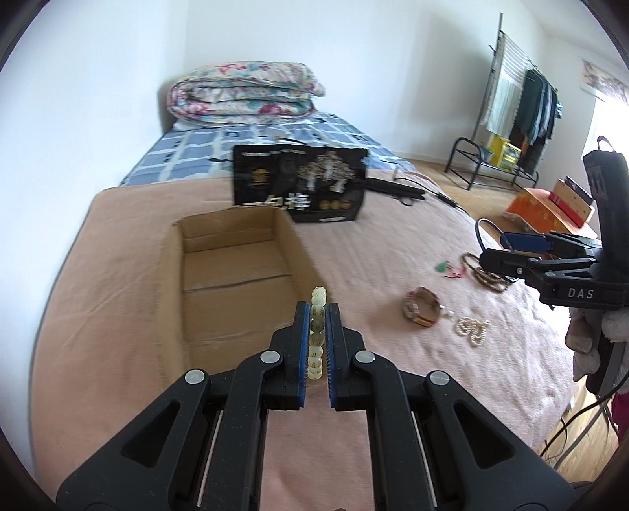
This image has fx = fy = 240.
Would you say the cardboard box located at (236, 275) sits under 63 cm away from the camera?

Yes.

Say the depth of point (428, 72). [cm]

Approximately 142.1 cm.

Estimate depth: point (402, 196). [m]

Approximately 0.592 m.

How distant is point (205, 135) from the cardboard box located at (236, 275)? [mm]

Approximately 812 mm.

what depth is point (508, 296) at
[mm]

Approximately 361 mm.

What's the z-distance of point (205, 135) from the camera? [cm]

Approximately 85.7 cm.

